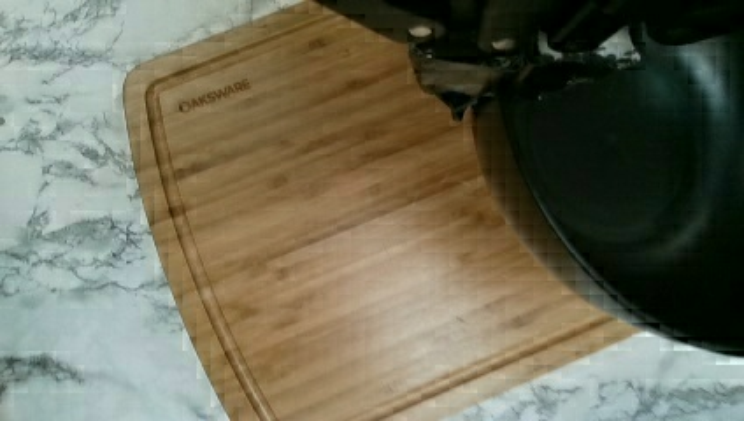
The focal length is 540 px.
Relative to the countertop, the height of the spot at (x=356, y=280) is 19 mm.
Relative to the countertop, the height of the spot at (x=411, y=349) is 19 mm.
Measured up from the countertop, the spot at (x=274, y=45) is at 19 mm.
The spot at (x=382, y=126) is 19 mm above the countertop.
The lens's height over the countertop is 379 mm.
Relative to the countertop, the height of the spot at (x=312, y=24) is 20 mm.
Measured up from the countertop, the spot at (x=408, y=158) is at 19 mm.
